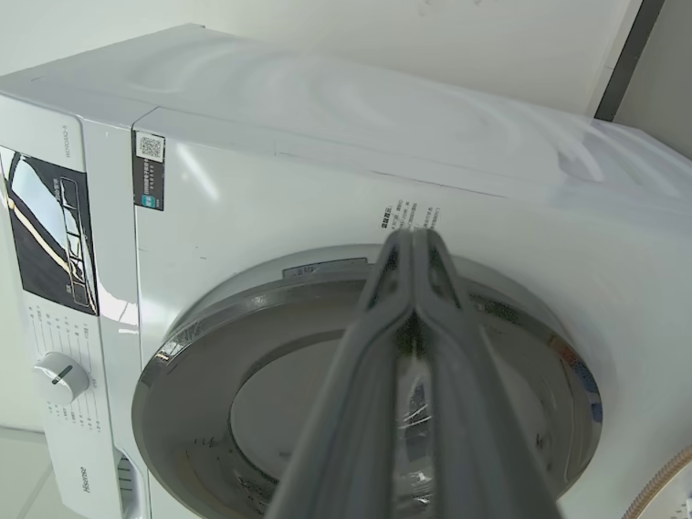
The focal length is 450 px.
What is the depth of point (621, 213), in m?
0.415
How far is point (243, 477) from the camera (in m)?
0.533
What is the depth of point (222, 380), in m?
0.430
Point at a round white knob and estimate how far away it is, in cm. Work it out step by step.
Location: (64, 379)
Edge pixels: (42, 359), (76, 396)
Apparent span = √((76 - 42)² + (396 - 359)²) = 50 px
Physical span ≈ 5.1 cm
Distance = focal length × physical span / apparent span = 450 × 5.1 / 50 = 45.9 cm
